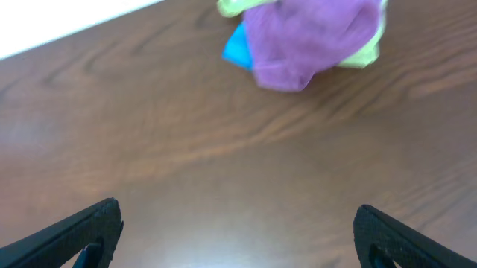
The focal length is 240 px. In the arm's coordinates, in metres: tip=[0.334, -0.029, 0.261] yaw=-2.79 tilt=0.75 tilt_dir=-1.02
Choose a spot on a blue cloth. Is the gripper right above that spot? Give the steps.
Blue cloth: at (235, 54)
Going straight down, the gripper lands at: (270, 211)
Offset right in the image ~ -0.050 m
Offset up in the image ~ 0.259 m
Image right, in the arm's axes = (cos(yaw), sin(yaw)) = (cos(-2.79), sin(-2.79)) = (-0.939, -0.344)
Image up, in the arm's axes = (-sin(yaw), cos(yaw)) = (0.344, -0.939)
Move = offset right * image right + offset up * image up = -0.050 * (-0.939, -0.344) + 0.259 * (0.344, -0.939) = (0.136, -0.226) m
Target = tip + move = (0.334, -0.029) + (0.136, -0.226) = (0.470, -0.255) m
Length of the move = sqrt(0.136**2 + (-0.226)**2) = 0.264 m
Lined up (within 0.02 m)? 0.264 >= 0.02, so no
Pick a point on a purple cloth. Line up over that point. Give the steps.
Purple cloth: at (307, 33)
Going straight down, the gripper lands at: (270, 211)
Offset right in the image ~ 0.066 m
Offset up in the image ~ 0.254 m
Image right, in the arm's axes = (cos(yaw), sin(yaw)) = (cos(-2.79), sin(-2.79)) = (-0.939, -0.344)
Image up, in the arm's axes = (-sin(yaw), cos(yaw)) = (0.344, -0.939)
Move = offset right * image right + offset up * image up = 0.066 * (-0.939, -0.344) + 0.254 * (0.344, -0.939) = (0.025, -0.261) m
Target = tip + move = (0.334, -0.029) + (0.025, -0.261) = (0.359, -0.290) m
Length of the move = sqrt(0.025**2 + (-0.261)**2) = 0.262 m
Lined up before the move (within 0.02 m)? 0.262 >= 0.02, so no
